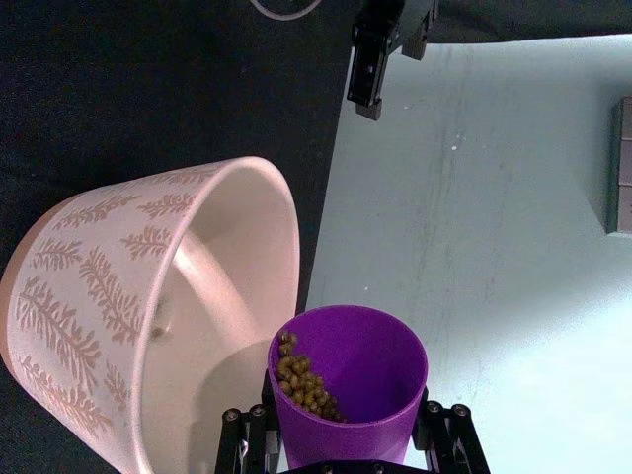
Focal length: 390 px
For this image, is the bowl at (237, 227) less than 100 millimetres away from the camera?

no

From where this photo was taken, how far away is the point at (562, 84)? [mm]

795

Report the depth value at the point at (594, 248). [mm]

728

distance from camera to the cup at (352, 379)? [mm]

165

Is the separation between the point at (269, 44) and the camera under 800 millimetres?

yes

how much further back is the point at (492, 305) compared to the point at (240, 179)
[mm]

590

